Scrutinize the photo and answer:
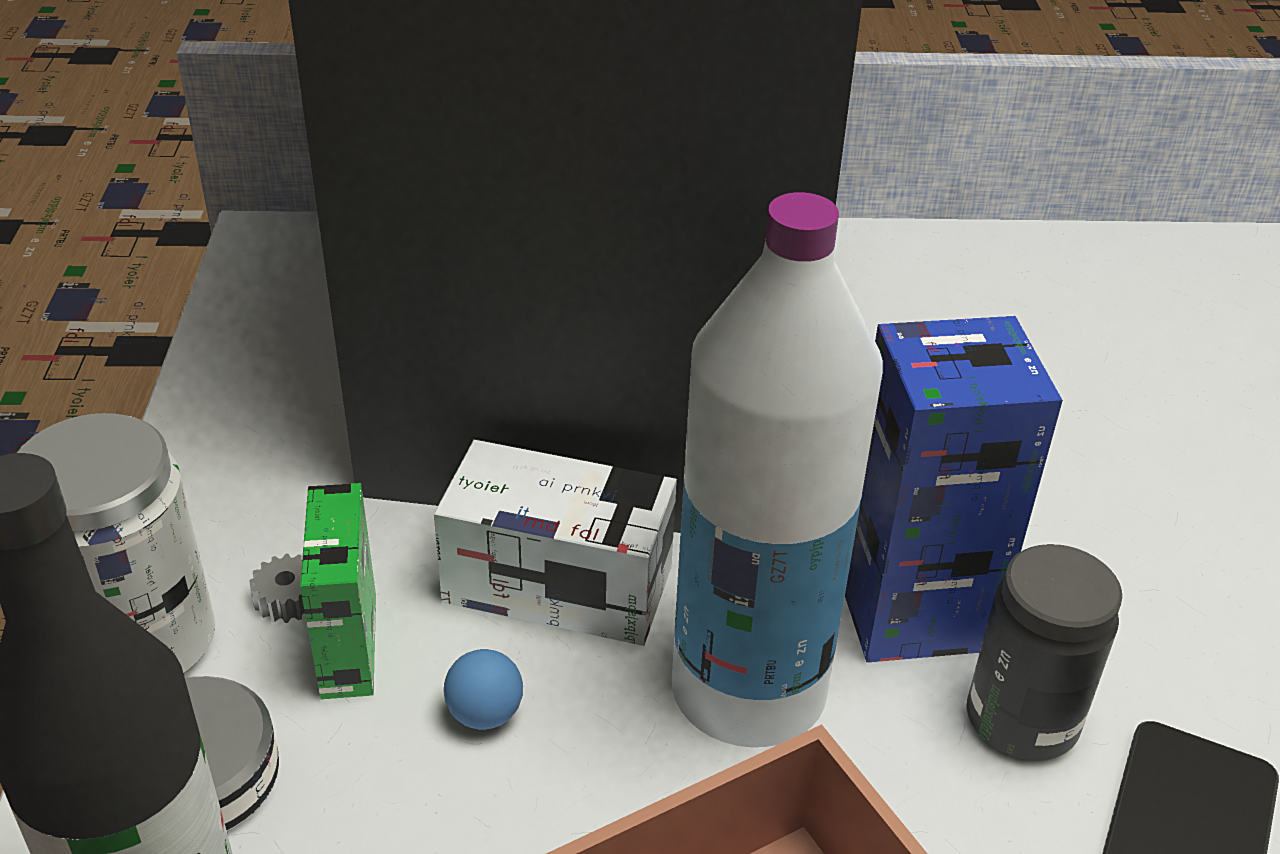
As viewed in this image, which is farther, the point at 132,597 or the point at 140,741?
the point at 132,597

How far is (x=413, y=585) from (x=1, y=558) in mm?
390

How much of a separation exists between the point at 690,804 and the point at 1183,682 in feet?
1.079

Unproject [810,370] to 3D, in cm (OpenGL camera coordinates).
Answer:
(7.4, 2.5, -63.3)

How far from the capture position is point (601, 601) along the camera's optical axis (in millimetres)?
824

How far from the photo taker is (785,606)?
0.716 meters

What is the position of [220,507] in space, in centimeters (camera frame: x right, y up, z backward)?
(-26.5, -5.1, -91.9)

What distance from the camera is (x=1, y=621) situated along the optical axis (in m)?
1.903

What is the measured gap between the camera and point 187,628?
0.796m

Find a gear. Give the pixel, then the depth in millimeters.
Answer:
(278, 588), 845 millimeters

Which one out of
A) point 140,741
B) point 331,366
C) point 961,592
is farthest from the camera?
point 331,366

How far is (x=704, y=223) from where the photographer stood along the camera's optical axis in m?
0.764

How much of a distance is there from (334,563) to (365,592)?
4.1cm

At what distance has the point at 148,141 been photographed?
285.9cm

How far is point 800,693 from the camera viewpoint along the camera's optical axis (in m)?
0.767

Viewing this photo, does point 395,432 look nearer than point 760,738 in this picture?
No

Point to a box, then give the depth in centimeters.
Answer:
[556, 541], 80.3 centimeters

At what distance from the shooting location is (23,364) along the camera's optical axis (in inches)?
91.12

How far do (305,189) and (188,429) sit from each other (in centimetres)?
27.8
